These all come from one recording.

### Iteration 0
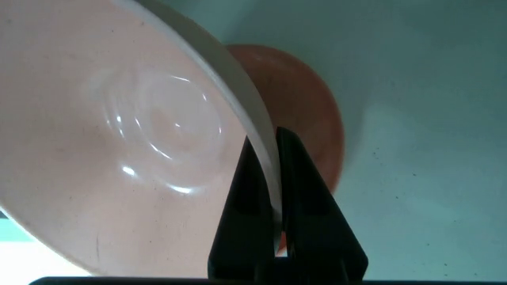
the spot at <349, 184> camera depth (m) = 0.20
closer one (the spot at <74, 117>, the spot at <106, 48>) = spot at <106, 48>

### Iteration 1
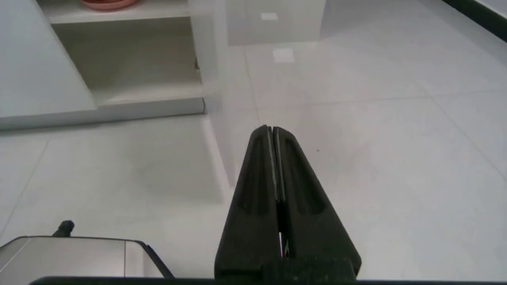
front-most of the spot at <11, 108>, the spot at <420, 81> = spot at <11, 108>
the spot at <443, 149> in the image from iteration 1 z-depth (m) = 0.95

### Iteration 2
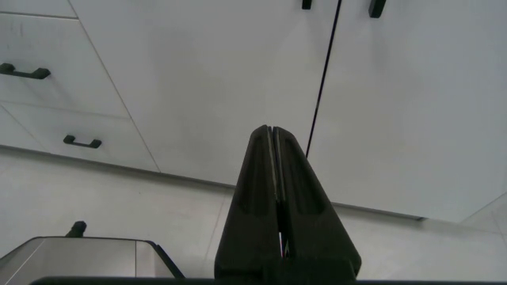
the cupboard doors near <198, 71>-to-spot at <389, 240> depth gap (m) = 0.27
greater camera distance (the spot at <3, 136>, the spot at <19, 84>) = spot at <3, 136>

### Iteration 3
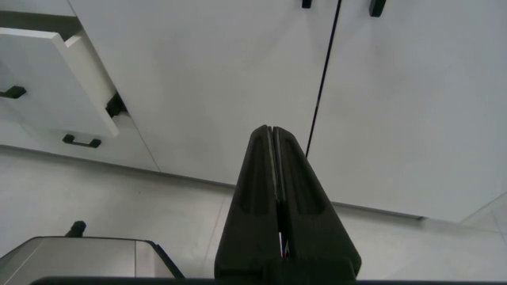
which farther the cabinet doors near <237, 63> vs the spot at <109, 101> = spot at <109, 101>
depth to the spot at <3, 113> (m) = 0.68
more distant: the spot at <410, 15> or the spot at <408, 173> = spot at <408, 173>
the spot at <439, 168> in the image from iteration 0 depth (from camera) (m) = 0.19
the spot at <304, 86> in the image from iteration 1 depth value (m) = 1.18
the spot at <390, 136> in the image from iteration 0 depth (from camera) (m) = 0.20
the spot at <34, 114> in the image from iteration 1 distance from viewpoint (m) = 0.89
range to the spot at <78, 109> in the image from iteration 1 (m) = 0.90
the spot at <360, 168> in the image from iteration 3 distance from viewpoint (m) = 0.61
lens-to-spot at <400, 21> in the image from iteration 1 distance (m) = 1.58
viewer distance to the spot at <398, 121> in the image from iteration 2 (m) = 0.48
